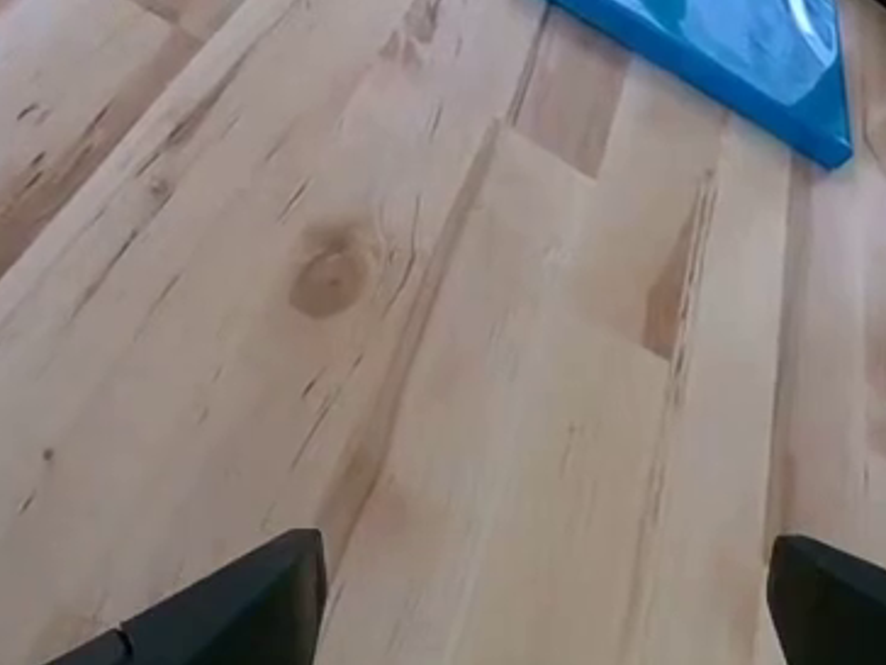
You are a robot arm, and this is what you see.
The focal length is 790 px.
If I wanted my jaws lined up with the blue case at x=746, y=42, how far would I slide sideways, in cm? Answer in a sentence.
In the left-right direction, the blue case at x=746, y=42 is displaced from the claw by 10.8 cm to the right.
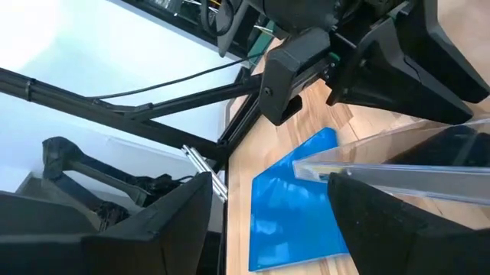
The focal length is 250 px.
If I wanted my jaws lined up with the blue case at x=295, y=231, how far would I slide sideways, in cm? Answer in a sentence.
In the left-right direction, the blue case at x=295, y=231 is displaced from the claw by 3.9 cm to the right.
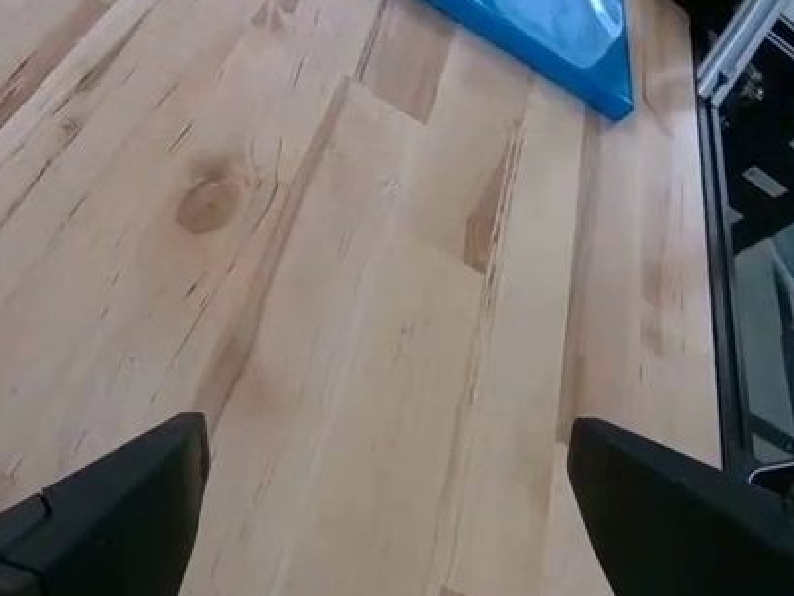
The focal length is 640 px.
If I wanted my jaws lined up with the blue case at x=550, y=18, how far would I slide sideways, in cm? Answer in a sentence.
In the left-right direction, the blue case at x=550, y=18 is displaced from the claw by 10.8 cm to the right.
